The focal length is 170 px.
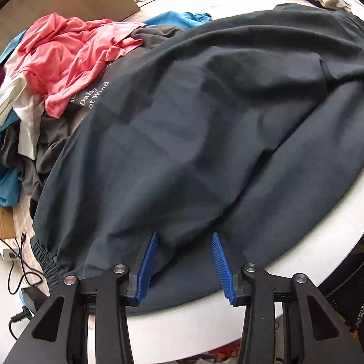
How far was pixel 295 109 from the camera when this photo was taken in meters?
0.107

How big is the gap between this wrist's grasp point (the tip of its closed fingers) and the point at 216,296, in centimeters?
7.0

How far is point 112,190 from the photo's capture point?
0.432 ft

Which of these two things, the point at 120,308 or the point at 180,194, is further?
the point at 180,194

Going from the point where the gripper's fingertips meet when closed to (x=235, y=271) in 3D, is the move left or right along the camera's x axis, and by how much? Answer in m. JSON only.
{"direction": "right", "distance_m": 0.023}

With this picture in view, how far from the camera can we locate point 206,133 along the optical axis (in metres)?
0.111

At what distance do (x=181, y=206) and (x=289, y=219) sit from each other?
0.078 m

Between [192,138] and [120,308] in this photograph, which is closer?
[120,308]

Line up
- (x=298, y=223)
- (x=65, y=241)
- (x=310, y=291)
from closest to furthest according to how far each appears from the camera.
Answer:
(x=310, y=291) < (x=298, y=223) < (x=65, y=241)

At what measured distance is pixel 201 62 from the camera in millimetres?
111

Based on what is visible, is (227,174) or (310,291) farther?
(227,174)

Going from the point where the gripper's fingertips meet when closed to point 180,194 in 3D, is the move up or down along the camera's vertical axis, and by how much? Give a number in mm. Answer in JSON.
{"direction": "up", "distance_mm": 32}

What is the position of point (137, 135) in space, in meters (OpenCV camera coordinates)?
(-0.035, -0.037, 0.128)

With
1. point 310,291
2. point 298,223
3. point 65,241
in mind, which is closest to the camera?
point 310,291

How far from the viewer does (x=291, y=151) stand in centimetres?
10.6

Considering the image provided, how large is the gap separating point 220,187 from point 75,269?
0.172 meters

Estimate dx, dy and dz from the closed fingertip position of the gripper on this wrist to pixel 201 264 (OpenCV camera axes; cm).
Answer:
(1.3, 2.3, -0.6)

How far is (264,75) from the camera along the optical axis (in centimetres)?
10.5

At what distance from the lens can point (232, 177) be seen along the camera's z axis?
0.368 ft

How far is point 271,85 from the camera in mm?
105

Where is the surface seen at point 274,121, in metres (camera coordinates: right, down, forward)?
(0.068, -0.046, 0.110)

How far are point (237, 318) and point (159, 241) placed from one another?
113mm

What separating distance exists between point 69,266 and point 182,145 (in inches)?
6.83

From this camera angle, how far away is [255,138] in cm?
11.1

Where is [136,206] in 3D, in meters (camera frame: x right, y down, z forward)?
(-0.031, 0.016, 0.113)

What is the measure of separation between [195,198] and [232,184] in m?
0.026

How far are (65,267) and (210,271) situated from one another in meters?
0.158
